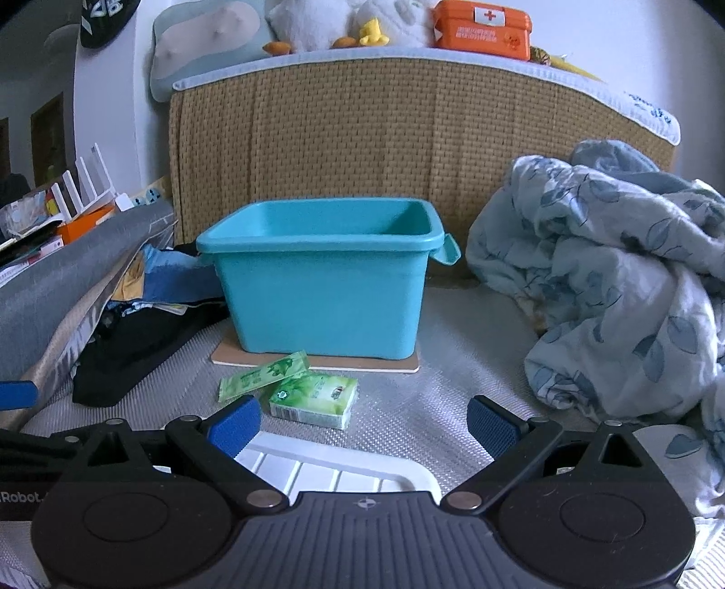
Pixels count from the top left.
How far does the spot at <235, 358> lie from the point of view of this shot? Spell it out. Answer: Three hundred eighty-nine millimetres
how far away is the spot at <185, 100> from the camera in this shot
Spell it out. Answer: Four hundred ninety-four millimetres
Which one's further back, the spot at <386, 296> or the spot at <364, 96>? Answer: The spot at <364, 96>
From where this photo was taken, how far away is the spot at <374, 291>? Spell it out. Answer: Three hundred thirty-two millimetres
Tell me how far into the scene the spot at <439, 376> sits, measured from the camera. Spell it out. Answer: Three hundred sixty millimetres
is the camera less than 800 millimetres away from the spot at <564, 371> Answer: Yep
